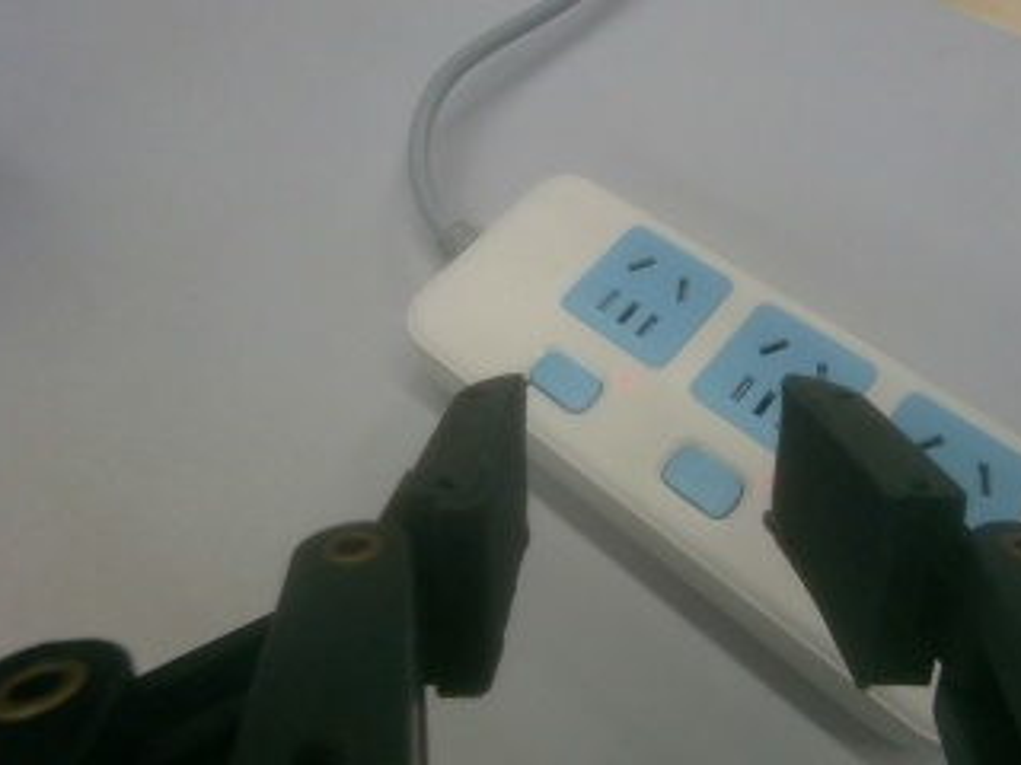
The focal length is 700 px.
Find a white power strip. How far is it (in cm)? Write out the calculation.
Position in the image: (585, 301)
Opposite edges: (651, 549), (832, 321)
Span in the image = sqrt((832 - 651)^2 + (549 - 321)^2) = 291 px
True span: about 7.3 cm
Depth = focal length * true span / span in the image = 700 * 7.3 / 291 = 17.6 cm
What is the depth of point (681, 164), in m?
0.24
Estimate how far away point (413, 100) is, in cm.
26.6
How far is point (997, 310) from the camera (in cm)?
21.0
